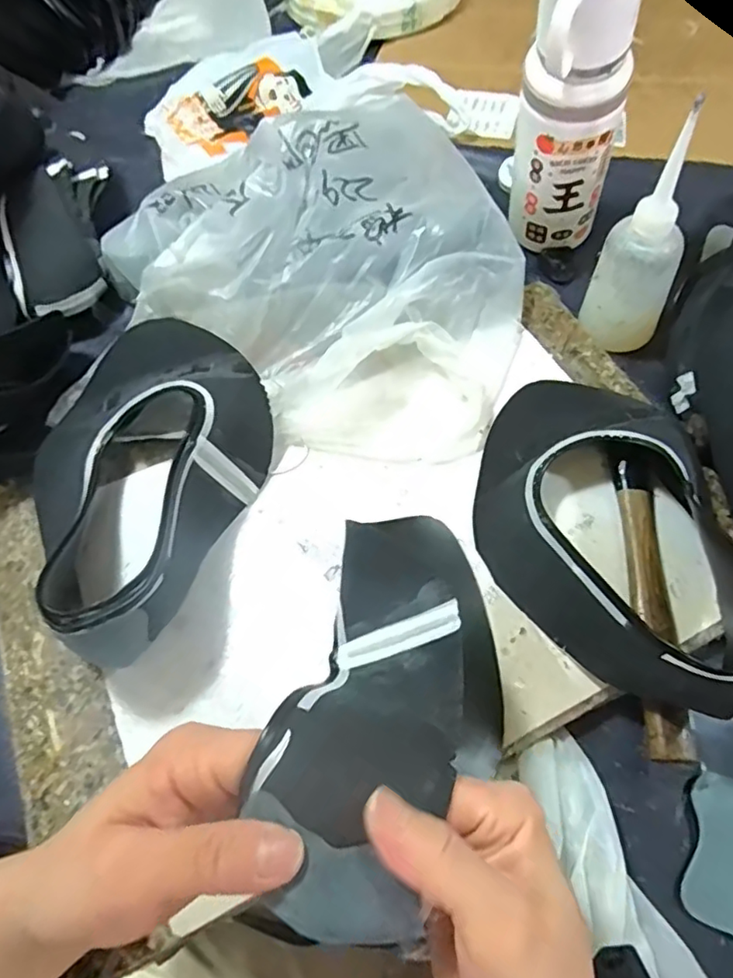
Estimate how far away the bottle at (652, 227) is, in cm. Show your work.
Edges: (700, 94), (609, 351)
True size ~ 20.9 cm
Apparent size = sqrt((700 - 609)**2 + (351 - 94)**2) = 273 px
Focal length ~ 580 px
Distance = focal length * true size / apparent size = 580 * 20.9 / 273 = 44.4 cm
